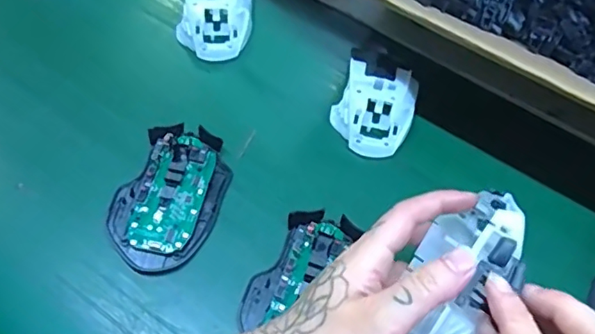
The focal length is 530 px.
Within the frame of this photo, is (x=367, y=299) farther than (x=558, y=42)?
No

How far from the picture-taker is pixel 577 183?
56.6 centimetres

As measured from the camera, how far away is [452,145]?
1.487 feet

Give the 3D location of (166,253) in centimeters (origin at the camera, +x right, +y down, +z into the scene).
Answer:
(-9.1, 6.0, 37.2)

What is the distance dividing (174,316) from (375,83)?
0.775 feet

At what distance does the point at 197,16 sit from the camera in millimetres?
474

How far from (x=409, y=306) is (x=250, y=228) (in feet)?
0.540

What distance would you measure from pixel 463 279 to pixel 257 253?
0.531 feet

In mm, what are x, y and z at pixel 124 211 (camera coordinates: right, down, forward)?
(-125, 32, 388)

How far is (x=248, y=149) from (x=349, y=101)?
0.091 m

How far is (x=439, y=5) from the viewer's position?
39.4cm

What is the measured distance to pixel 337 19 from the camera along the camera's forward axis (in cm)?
55.8

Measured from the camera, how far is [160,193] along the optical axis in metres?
0.393

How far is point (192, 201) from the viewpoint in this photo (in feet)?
1.294

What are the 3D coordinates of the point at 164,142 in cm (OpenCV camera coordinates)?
(-10.2, -1.9, 41.1)

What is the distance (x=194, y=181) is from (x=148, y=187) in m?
0.033

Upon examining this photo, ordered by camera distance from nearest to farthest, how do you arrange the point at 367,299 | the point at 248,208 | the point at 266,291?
the point at 367,299
the point at 266,291
the point at 248,208

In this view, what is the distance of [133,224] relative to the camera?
0.380m

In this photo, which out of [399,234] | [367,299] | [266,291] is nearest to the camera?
[367,299]

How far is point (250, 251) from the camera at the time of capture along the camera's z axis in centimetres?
38.3

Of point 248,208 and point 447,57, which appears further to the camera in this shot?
point 447,57

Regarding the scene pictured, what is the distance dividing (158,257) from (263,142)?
126mm

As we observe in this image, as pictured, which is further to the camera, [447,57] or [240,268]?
[447,57]
